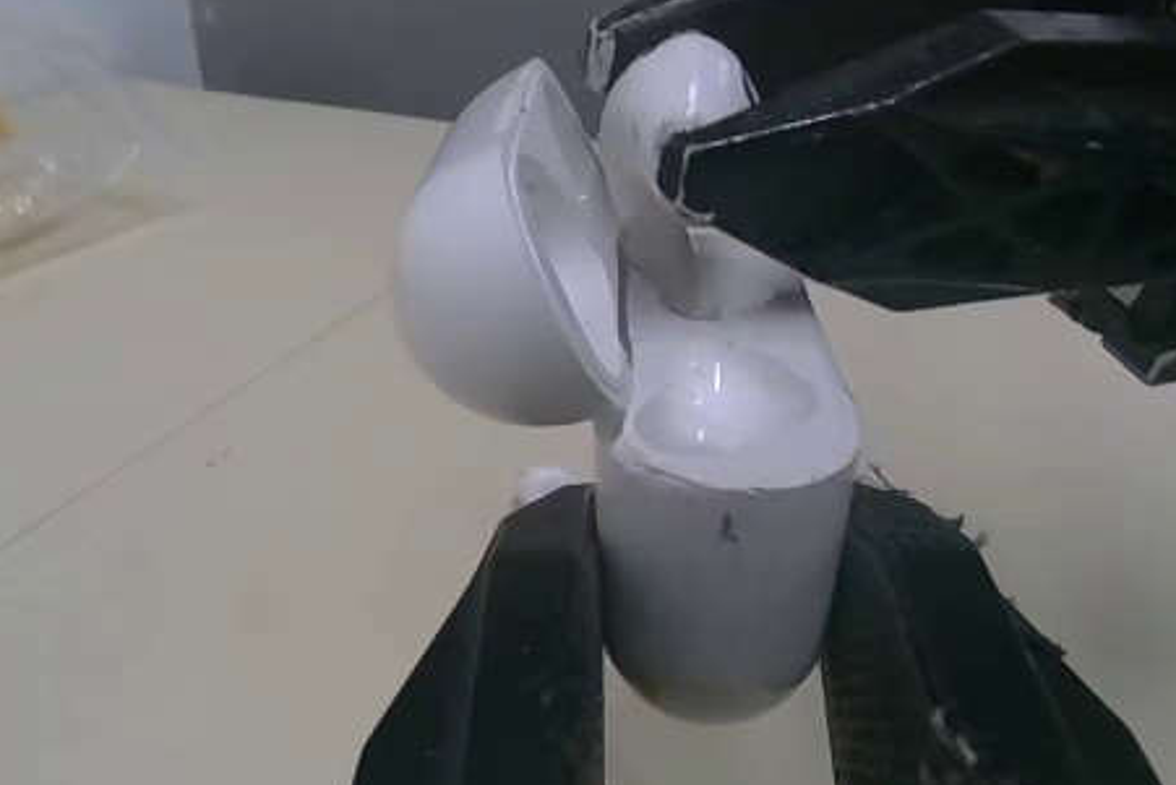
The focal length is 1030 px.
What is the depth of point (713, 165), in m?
0.080
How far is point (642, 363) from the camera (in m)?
0.081
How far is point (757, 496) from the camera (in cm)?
7.2
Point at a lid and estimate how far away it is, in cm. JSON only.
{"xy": [509, 267], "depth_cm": 7.1}
